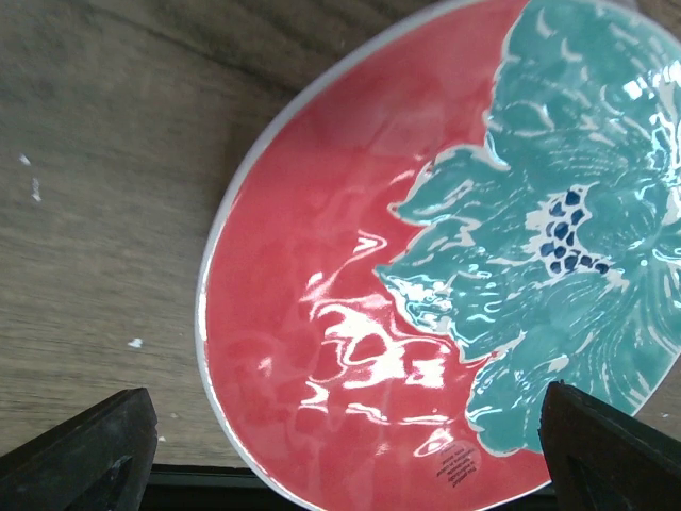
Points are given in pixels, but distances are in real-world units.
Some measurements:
Operator: Report the point-to-point distance between the spot at pixel (595,23) and the spot at pixel (362,158).
Robot: 0.080 m
Operator: Report the point-to-point distance between the spot at pixel (480,318) and the spot at pixel (203,305).
Robot: 0.112 m
Operator: Report the point-to-point distance between the spot at pixel (438,154) and the spot at pixel (103,183).
Robot: 0.116 m
Operator: Depth check: which is nearer the camera, the spot at pixel (480,318) or the spot at pixel (227,220)?
Robot: the spot at pixel (227,220)
Operator: For this image, determine the depth of the spot at pixel (362,158).
Robot: 0.129 m
Operator: Let me know the depth of the spot at pixel (203,305).
Robot: 0.123 m
